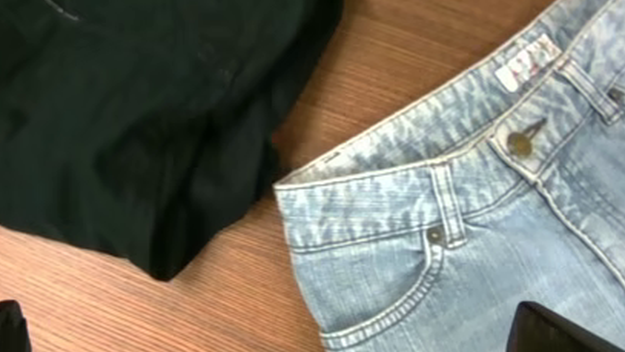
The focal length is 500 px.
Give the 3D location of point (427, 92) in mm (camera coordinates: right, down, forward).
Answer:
(77, -57, 344)

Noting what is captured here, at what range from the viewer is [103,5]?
11.51 inches

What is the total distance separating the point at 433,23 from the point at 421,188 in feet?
0.405

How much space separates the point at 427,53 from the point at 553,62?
0.080 meters

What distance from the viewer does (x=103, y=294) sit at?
0.970 feet

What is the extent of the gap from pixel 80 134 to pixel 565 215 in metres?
0.299

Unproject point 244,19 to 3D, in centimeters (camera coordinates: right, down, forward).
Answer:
(-3.7, -8.6, 26.8)

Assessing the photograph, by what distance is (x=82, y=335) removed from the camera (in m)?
0.290

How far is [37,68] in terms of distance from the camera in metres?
0.276

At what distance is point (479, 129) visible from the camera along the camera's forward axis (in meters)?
0.333

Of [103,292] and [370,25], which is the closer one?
[103,292]

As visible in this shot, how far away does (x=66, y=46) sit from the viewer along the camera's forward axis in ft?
0.919

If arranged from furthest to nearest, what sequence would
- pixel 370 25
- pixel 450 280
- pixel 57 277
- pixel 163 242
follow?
1. pixel 370 25
2. pixel 450 280
3. pixel 57 277
4. pixel 163 242

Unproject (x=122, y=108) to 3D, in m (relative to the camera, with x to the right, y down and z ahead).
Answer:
(-0.095, -0.034, 0.241)

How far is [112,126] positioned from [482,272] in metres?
0.238

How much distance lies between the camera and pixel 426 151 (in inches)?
12.76

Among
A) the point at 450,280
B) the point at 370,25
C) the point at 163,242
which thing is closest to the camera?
the point at 163,242

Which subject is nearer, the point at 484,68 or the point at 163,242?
the point at 163,242

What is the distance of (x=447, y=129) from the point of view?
12.87 inches

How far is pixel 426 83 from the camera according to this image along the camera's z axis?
0.344 meters

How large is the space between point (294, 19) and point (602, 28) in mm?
206

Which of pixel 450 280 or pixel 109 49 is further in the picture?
pixel 450 280

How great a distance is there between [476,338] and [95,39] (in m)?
0.293
